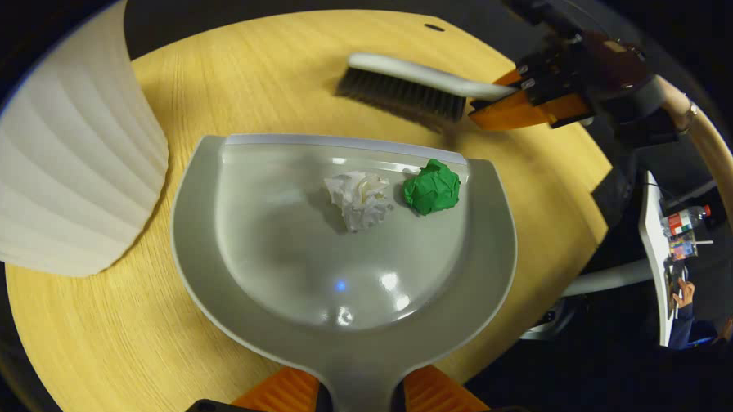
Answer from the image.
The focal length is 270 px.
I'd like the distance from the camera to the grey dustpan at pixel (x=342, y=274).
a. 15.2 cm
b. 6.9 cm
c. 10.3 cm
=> a. 15.2 cm
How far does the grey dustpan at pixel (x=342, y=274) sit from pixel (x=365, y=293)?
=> 1.9 cm
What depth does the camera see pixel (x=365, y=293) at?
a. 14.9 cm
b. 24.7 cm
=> a. 14.9 cm
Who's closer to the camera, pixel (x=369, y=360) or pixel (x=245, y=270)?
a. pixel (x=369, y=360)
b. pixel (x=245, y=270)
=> a. pixel (x=369, y=360)
